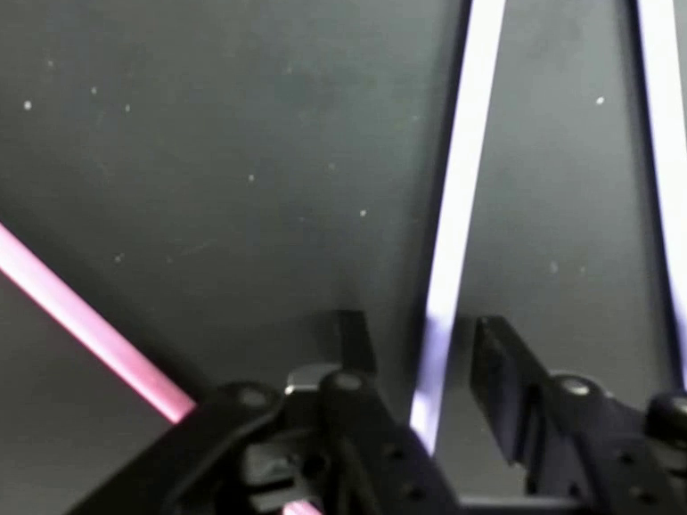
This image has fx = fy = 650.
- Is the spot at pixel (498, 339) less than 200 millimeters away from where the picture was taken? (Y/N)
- Y
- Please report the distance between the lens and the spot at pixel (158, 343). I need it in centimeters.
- 16.2 centimeters
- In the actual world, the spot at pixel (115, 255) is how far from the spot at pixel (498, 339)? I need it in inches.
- 3.7 inches
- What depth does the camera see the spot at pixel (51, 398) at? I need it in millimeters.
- 161 millimeters
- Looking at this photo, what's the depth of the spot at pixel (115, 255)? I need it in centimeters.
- 15.6 centimeters
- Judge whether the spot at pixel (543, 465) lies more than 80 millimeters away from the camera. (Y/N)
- Y
